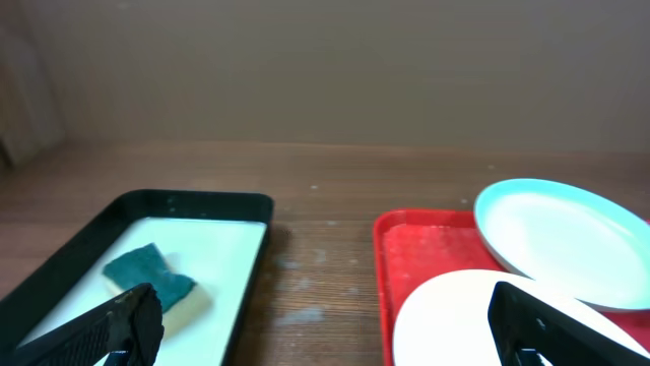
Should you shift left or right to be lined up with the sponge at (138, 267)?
Left
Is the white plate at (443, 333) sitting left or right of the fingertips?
Right
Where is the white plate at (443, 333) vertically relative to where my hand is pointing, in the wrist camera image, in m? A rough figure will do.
Down by 0.15 m
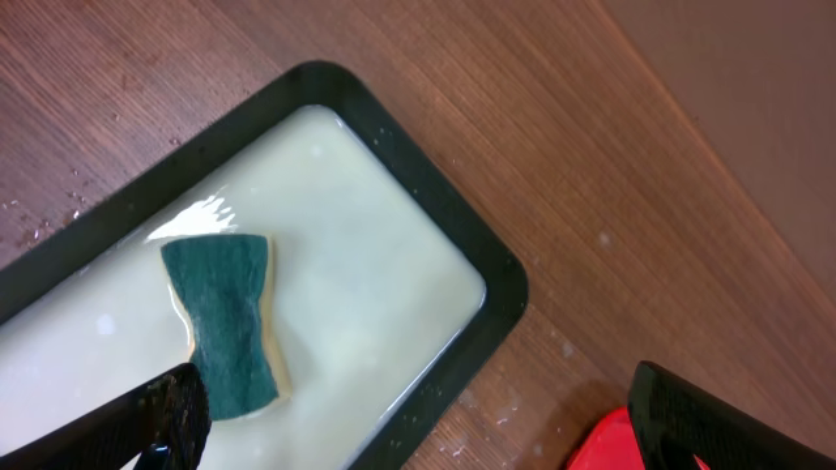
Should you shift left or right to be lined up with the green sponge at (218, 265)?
Left
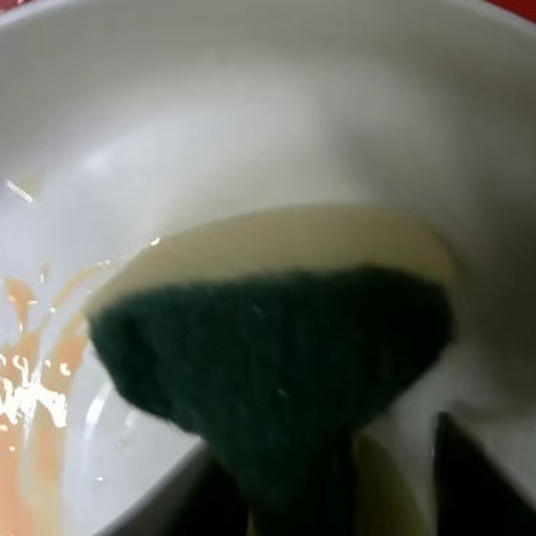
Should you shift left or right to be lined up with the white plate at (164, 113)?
Left
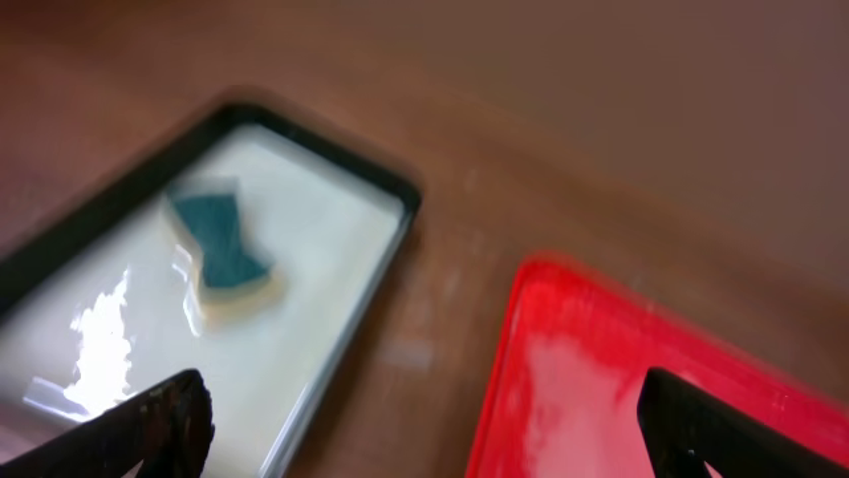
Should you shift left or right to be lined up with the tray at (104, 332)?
Left
